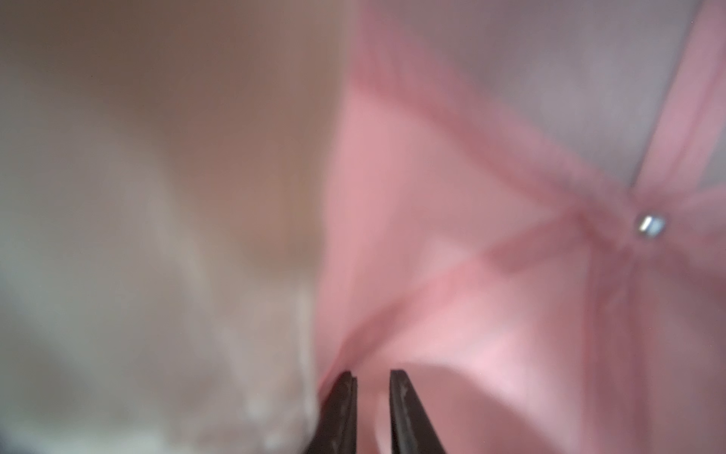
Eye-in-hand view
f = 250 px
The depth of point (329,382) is 3.5 inches.
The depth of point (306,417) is 2.8 inches.
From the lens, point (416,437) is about 2.4 inches away.
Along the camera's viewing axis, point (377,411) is 4.8 inches out.
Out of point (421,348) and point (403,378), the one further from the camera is point (421,348).
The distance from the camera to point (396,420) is 2.9 inches.
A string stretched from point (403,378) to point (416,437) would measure 1.0 inches.
